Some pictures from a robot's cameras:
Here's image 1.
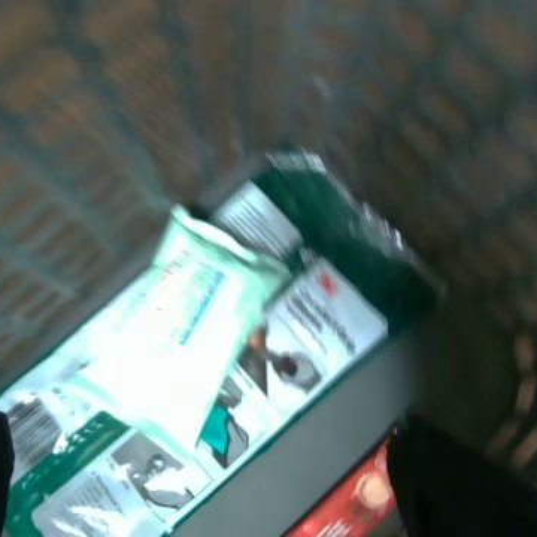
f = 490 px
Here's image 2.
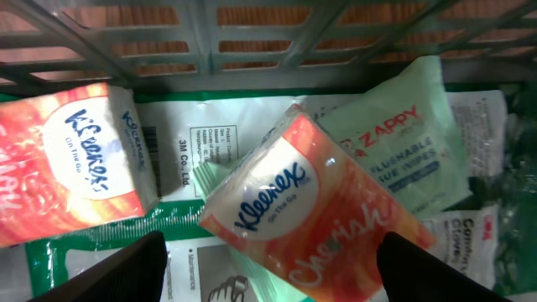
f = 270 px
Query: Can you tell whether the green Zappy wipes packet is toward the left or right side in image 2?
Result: right
